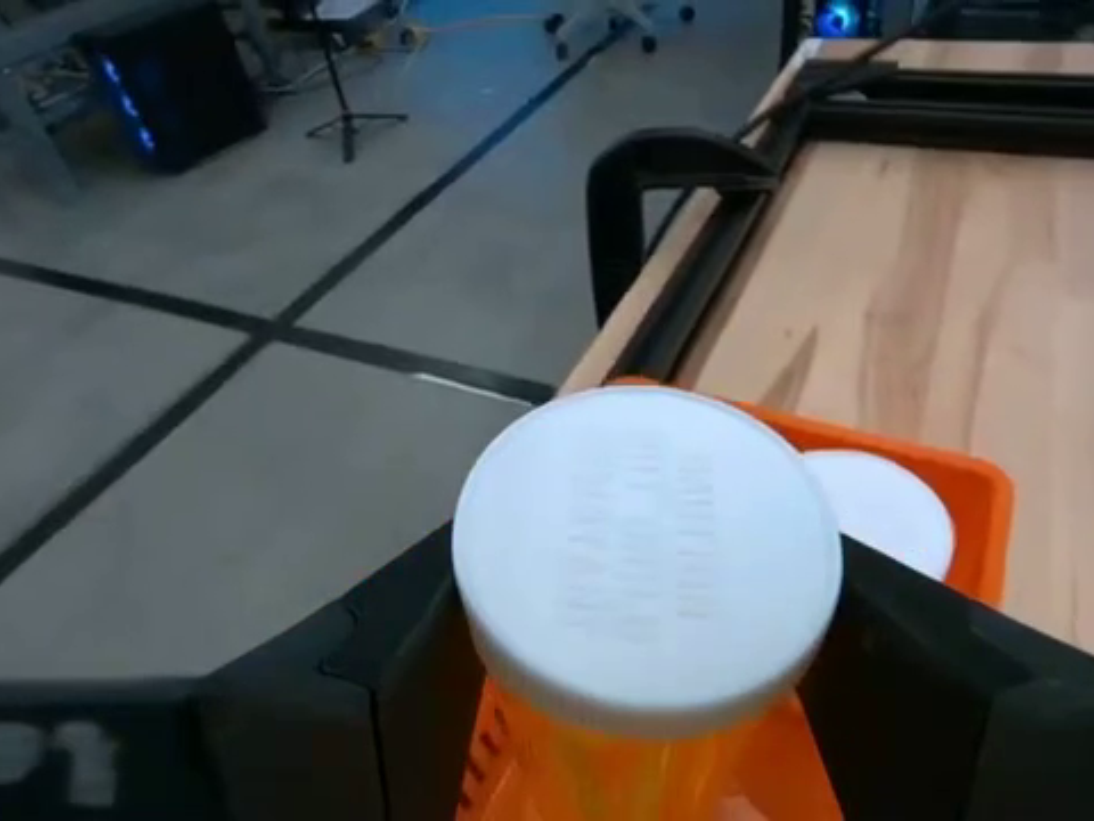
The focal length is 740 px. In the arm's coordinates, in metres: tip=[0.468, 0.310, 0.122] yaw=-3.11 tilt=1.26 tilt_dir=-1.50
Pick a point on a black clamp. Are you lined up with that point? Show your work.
Black clamp: at (621, 201)
Spot straight below the gripper: (641, 548)
Error right in the image ≈ 0.005 m, after correcting for the viewing angle (in raw pixels, the point is left of the landing spot)
Error up in the image ≈ 0.318 m
Image right, in the arm's axes = (cos(yaw), sin(yaw)) = (cos(-3.11), sin(-3.11)) = (-1.000, -0.032)
Image up, in the arm's axes = (-sin(yaw), cos(yaw)) = (0.032, -1.000)
Move = error right * image right + error up * image up = 0.005 * (-1.000, -0.032) + 0.318 * (0.032, -1.000) = (0.005, -0.318) m
Goal = tip + move = (0.468, 0.310) + (0.005, -0.318) = (0.473, -0.008) m
Length of the move = sqrt(0.005^2 + (-0.318)^2) = 0.318 m
Lined up (within 0.02 m)? 0.318 >= 0.02, so no
